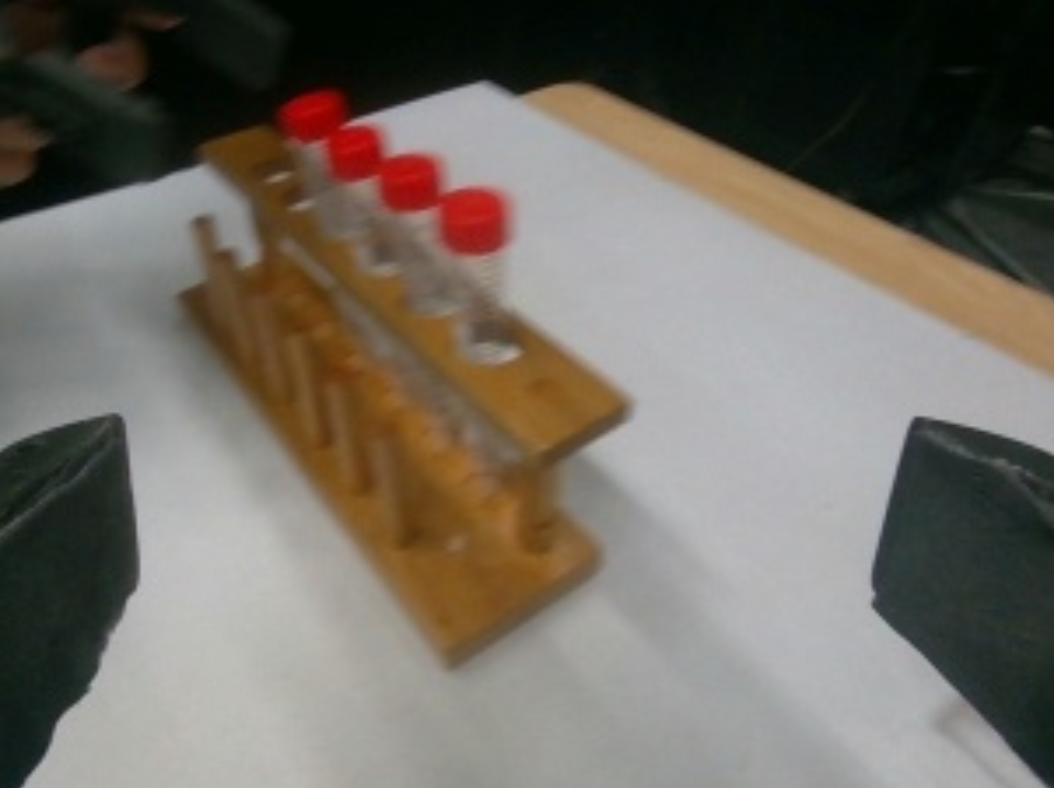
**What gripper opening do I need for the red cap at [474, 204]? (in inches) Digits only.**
0.7

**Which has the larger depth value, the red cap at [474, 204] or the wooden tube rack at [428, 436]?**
wooden tube rack

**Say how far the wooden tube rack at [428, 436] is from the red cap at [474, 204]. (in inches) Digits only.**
4.8

